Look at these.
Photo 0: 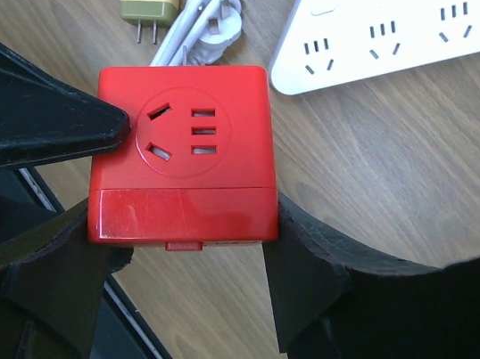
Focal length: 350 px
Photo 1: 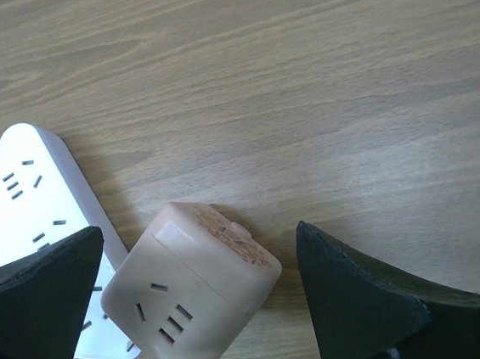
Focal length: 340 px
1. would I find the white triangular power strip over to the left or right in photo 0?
right
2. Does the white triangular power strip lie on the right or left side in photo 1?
left
